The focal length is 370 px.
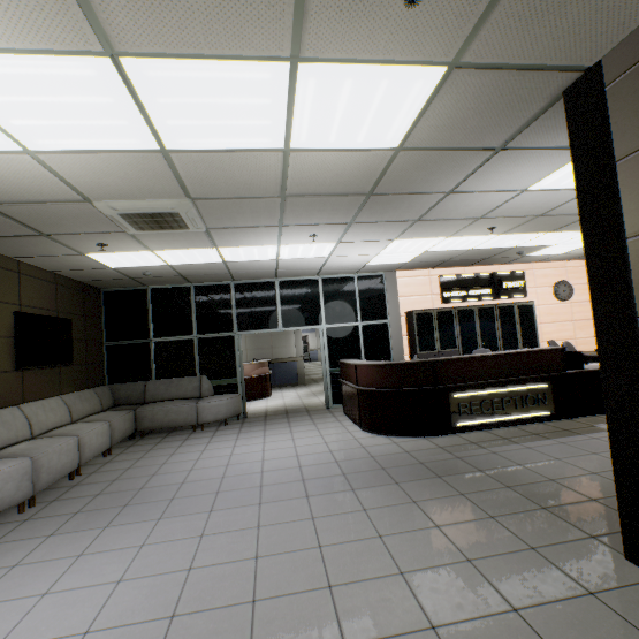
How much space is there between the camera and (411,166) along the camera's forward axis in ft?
12.0

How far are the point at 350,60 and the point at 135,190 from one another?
2.52m

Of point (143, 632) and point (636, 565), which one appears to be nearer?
point (143, 632)

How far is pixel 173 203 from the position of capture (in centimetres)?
401

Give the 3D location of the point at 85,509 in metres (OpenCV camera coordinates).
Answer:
(-2.61, 2.12, 4.16)

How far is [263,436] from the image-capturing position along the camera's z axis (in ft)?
22.2

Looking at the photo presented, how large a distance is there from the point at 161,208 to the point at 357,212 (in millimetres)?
2392

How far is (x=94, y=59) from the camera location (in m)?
2.05

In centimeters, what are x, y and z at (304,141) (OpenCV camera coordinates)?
(-12, -147, 304)

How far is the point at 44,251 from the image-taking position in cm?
541

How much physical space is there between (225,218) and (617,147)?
3.88 metres

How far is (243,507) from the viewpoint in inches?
151

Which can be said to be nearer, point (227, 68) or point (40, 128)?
point (227, 68)

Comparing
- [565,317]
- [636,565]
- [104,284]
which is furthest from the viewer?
[565,317]

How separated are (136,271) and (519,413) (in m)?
7.29

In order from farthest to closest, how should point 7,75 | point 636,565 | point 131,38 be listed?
1. point 636,565
2. point 7,75
3. point 131,38

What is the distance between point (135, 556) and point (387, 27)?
4.16m

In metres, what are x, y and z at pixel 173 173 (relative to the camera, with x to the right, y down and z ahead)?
(-1.35, -1.35, 3.42)

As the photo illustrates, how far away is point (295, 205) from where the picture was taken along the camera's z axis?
4432 mm

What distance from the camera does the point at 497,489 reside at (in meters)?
3.68

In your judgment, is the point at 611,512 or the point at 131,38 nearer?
the point at 131,38

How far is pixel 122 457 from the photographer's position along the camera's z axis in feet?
20.4

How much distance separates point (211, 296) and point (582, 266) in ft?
33.2
